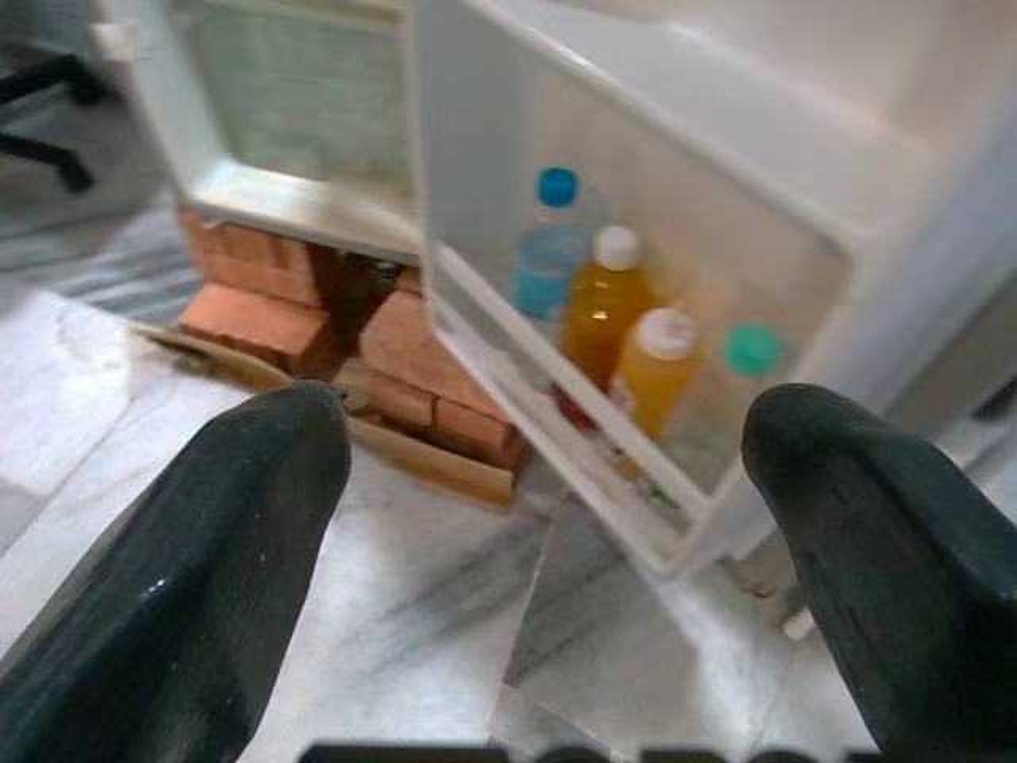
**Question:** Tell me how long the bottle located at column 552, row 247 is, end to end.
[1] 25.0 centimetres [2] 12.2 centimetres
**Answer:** 2

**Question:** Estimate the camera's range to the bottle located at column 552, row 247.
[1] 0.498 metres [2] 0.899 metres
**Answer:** 1

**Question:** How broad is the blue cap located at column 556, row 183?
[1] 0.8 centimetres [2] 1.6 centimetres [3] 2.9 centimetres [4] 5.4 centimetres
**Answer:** 3

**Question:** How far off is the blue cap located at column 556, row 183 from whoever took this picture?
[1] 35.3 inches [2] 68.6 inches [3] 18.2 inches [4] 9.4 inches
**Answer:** 3

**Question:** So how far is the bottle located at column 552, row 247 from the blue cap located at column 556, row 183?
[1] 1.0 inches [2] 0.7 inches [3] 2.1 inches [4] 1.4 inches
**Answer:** 3

